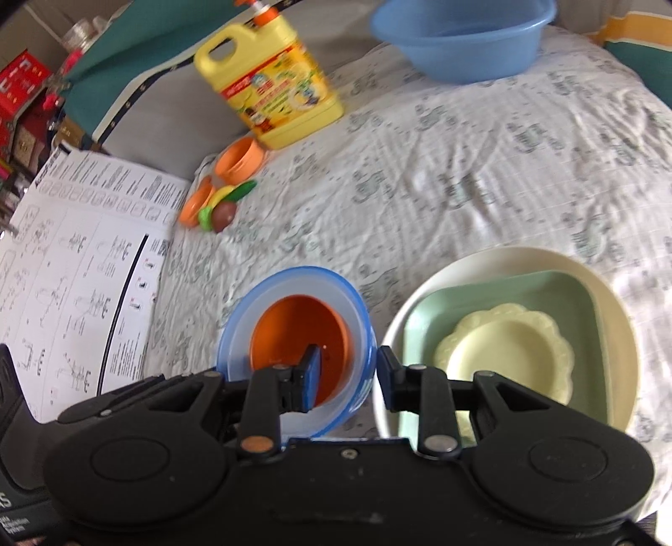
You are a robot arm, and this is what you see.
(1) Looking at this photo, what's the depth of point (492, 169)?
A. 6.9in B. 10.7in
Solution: B.
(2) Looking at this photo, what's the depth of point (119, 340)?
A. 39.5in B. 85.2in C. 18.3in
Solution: C.
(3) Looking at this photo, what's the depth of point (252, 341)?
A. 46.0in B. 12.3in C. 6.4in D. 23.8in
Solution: C.
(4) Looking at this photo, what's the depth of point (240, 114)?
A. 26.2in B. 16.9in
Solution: B.
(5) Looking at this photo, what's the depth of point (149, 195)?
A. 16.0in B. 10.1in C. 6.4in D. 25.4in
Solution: D.
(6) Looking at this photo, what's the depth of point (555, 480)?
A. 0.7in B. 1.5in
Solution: B.
